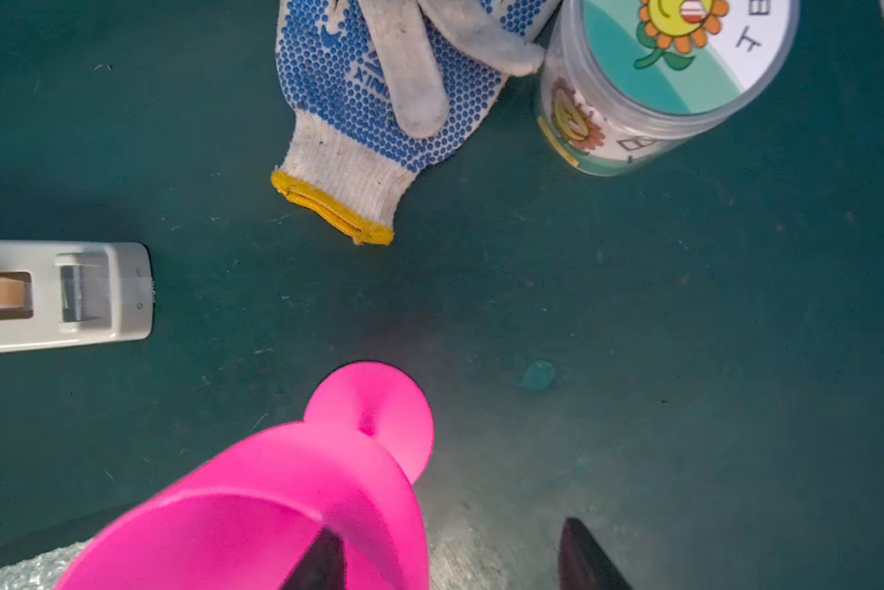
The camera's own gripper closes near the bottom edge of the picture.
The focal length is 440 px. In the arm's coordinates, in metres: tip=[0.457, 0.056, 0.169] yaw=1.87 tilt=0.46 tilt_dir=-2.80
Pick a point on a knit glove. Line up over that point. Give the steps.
Knit glove: pixel (391, 84)
Where the gripper would land: (447, 409)
Offset right in the image ≈ -0.031 m
Offset up in the image ≈ 0.162 m
Image right, in the arm's axes = (cos(yaw), sin(yaw)) = (cos(1.87), sin(1.87)) = (-0.295, 0.956)
Image up, in the arm's axes = (-sin(yaw), cos(yaw)) = (-0.956, -0.295)
Move = offset right × image right + offset up × image up = -0.031 × (-0.295, 0.956) + 0.162 × (-0.956, -0.295) = (-0.146, -0.077) m
Goal = tip + move = (0.457, 0.056) + (-0.146, -0.077) = (0.311, -0.021) m
Length of the move = √((-0.146)² + (-0.077)²) = 0.165 m
Lined up before the move (within 0.02 m)? 0.165 ≥ 0.02, so no
